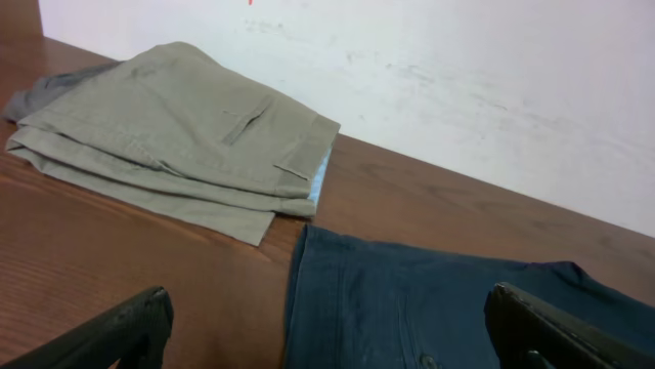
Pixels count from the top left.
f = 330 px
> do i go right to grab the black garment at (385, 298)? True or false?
true
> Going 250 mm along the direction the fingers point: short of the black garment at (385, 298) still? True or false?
false
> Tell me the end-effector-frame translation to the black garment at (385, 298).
53 mm to the right / 166 mm down / 167 mm forward
